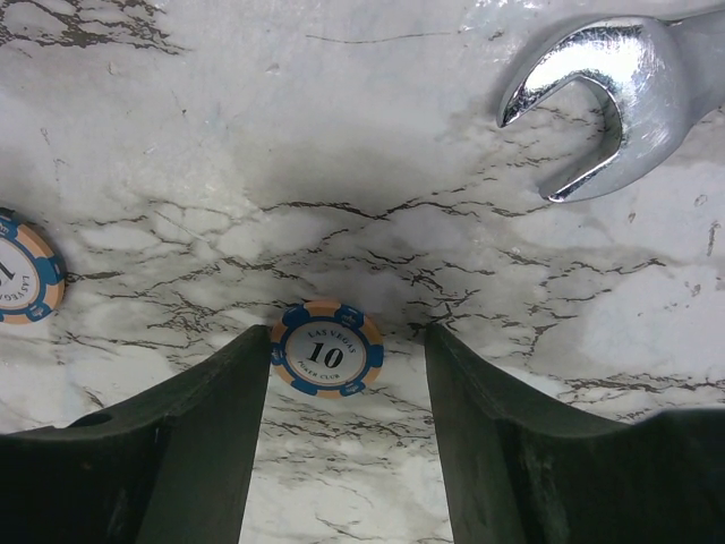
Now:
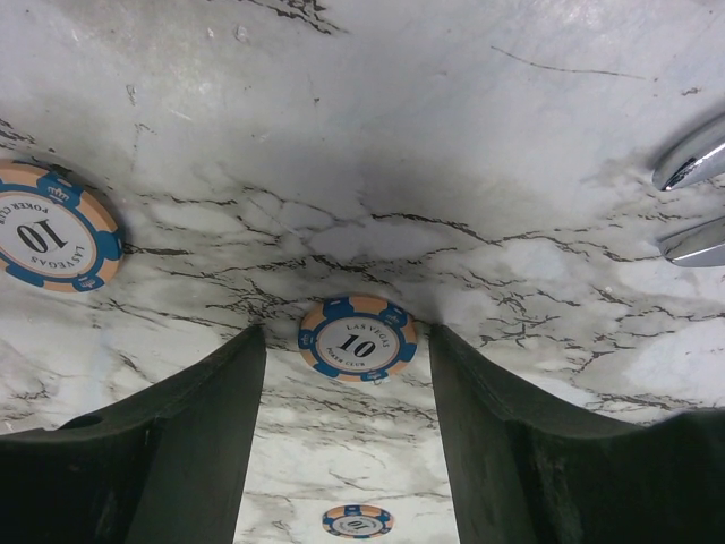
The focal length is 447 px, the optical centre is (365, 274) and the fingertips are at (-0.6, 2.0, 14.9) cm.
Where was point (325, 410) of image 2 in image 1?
[288, 435]
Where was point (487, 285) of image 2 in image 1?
[392, 264]
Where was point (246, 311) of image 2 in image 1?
[182, 327]
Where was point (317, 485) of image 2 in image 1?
[310, 537]
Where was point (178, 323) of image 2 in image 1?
[128, 349]
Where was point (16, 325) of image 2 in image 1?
out of view
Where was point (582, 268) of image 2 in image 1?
[478, 230]
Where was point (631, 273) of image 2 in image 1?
[530, 228]
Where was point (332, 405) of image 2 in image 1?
[292, 427]
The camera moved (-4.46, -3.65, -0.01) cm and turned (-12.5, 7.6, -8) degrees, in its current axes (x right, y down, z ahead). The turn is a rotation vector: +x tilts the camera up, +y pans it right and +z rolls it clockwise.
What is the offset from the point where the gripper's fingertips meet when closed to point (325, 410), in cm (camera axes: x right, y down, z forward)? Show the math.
Same point in image 1: (288, 435)
Lens distortion: small
Without the rotation = (288, 435) rotated by (12.5, -7.6, 8) degrees = (216, 319)
Parallax in x = 216 − 325 = -109 px
Pixels from centre = 216 − 365 = -149 px
Depth = (focal length × move right − pixels from centre × move ahead) ÷ parallax = (447 × (-4.46) − (-149) × (-0.01)) ÷ (-109) = (-1993.62 − 1.49) ÷ (-109) = -1995.11 ÷ (-109) = 18.3 cm
Right of the camera = (x − centre x) × depth ÷ focal length = (325 − 365) × 18.3 ÷ 447 = -1.6 cm
Down from the camera = (y − centre y) × depth ÷ focal length = (410 − 274) × 18.3 ÷ 447 = 5.6 cm
Offset = (right, down, depth) − fingertips = (-1.6, 5.6, 18.3) − (-0.6, 2.0, 14.9) = (-1.0, 3.6, 3.4) cm
Would the fingertips close on that exact spot? no
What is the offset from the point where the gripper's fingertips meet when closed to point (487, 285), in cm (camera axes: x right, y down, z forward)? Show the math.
Same point in image 1: (392, 264)
Lens distortion: small
Without the rotation = (392, 264) rotated by (12.5, -7.6, 8) degrees = (341, 164)
Parallax in x = 341 − 487 = -146 px
Pixels from centre = 341 − 365 = -24 px
Depth = (focal length × move right − pixels from centre × move ahead) ÷ parallax = (447 × (-4.46) − (-24) × (-0.01)) ÷ (-146) = (-1993.62 − 0.24) ÷ (-146) = -1993.86 ÷ (-146) = 13.7 cm
Right of the camera = (x − centre x) × depth ÷ focal length = (487 − 365) × 13.7 ÷ 447 = 3.7 cm
Down from the camera = (y − centre y) × depth ÷ focal length = (285 − 274) × 13.7 ÷ 447 = 0.3 cm
Offset = (right, down, depth) − fingertips = (3.7, 0.3, 13.7) − (-0.6, 2.0, 14.9) = (4.3, -1.7, -1.2) cm
Would the fingertips close on that exact spot? no
